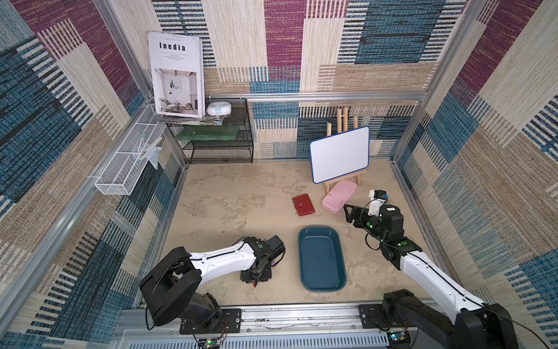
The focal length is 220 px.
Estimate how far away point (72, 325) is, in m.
0.59
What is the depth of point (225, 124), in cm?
86.9
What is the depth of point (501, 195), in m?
0.67
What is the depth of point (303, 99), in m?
1.01
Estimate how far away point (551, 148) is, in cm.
54.0
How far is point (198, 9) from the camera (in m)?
0.72
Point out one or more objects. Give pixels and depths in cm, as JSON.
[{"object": "green board on shelf", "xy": [187, 133], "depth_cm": 101.8}, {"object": "white round device", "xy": [214, 108], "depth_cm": 86.9}, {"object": "blue framed whiteboard", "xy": [344, 154], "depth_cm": 95.4}, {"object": "red leather wallet", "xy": [304, 206], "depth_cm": 103.1}, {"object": "black wire shelf", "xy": [239, 151], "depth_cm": 121.6}, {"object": "Inedia magazine", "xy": [179, 90], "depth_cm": 81.0}]
